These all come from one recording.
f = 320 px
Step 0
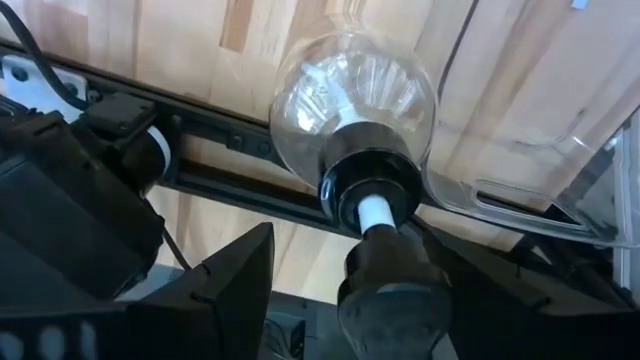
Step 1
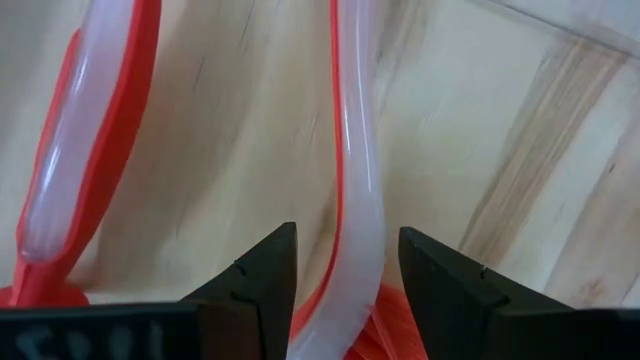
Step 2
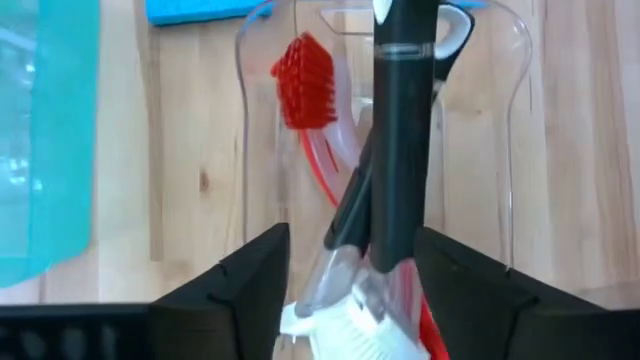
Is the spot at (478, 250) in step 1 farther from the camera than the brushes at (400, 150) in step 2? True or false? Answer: False
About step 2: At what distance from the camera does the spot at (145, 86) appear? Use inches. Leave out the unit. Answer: 11.8
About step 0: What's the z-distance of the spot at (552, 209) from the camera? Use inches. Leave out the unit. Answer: 12.7
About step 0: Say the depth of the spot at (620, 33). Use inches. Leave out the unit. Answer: 10.4
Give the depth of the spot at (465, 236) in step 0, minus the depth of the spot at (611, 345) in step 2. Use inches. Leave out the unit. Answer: 12.0
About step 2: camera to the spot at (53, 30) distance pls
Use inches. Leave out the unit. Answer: 11.5
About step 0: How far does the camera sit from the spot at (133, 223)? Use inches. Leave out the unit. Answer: 6.0
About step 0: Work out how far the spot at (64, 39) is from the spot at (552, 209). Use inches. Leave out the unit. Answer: 17.6
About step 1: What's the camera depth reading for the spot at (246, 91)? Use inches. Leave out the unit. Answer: 4.7
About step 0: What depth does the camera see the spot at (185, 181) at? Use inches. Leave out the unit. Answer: 11.4
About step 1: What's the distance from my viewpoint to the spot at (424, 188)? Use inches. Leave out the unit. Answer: 5.5
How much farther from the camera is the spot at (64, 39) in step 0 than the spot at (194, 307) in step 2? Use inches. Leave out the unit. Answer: 6.9
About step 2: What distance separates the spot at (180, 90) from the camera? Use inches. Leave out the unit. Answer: 11.9
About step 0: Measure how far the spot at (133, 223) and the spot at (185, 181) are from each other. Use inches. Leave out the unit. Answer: 5.6
